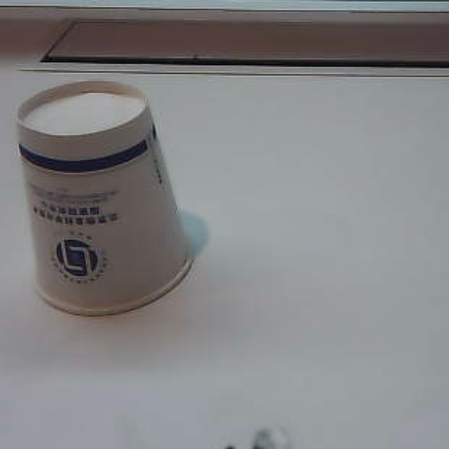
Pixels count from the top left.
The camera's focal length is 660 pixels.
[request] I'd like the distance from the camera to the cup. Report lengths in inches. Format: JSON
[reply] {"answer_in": 10.9}
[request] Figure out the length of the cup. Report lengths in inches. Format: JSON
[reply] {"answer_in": 4.2}
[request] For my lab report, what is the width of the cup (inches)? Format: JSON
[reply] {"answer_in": 2.4}
